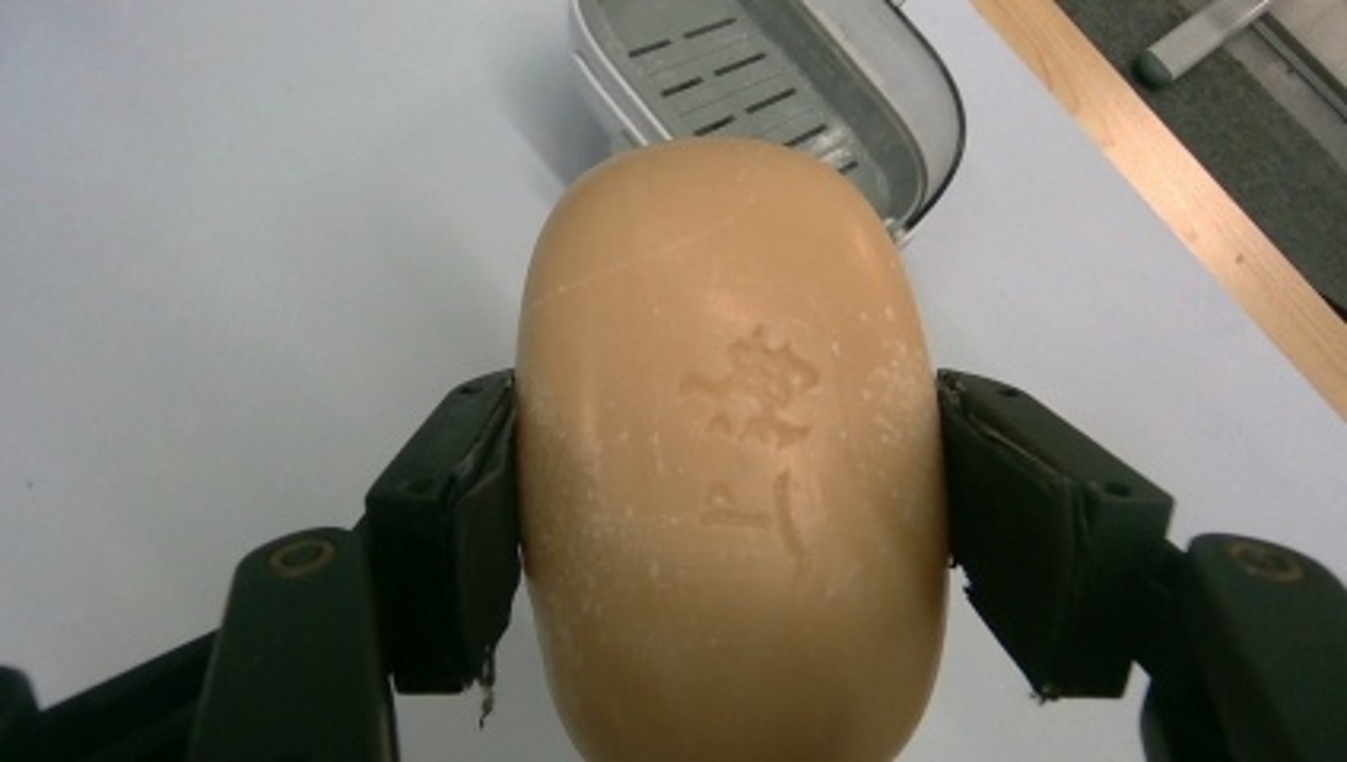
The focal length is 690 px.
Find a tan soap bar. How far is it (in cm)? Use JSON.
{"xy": [732, 477], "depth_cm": 7.6}
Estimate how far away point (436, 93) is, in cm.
24.0
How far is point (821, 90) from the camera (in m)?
0.234
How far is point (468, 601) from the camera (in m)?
0.072
